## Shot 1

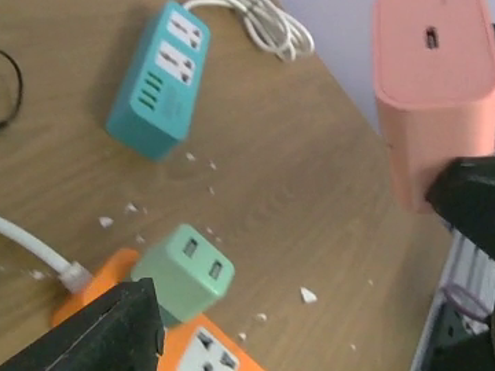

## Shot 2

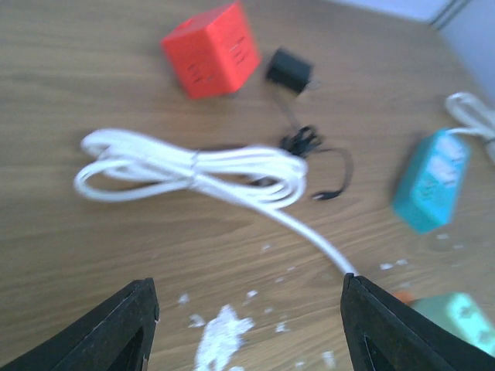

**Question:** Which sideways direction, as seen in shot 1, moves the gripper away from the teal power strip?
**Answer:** Right

